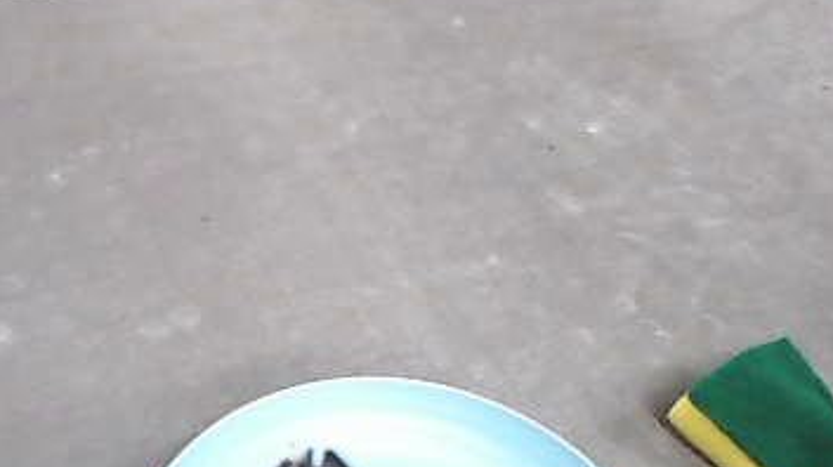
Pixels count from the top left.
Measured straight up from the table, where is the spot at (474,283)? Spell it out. Zero centimetres
